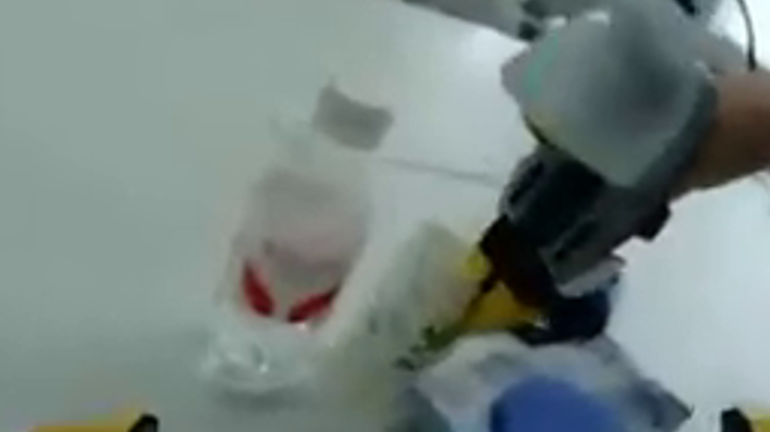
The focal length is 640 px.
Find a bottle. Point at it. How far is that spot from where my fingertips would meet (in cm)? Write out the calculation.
Where the fingertips would meet: at (401, 398), depth ≈ 12.4 cm
Bottle: at (309, 206), depth ≈ 26.8 cm
Ahead = object depth - fingertip depth = 26.8 - 12.4 = 14.4 cm
Right of the fingertips ≈ -4.2 cm
Down from the fingertips ≈ -2.7 cm
Distance = √(ahead² + right² + down²) = √(14.4² + (-4.2)² + (-2.7)²) = 15.2 cm
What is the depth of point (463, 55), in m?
1.052
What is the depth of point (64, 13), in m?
0.583
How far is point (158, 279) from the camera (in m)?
0.360
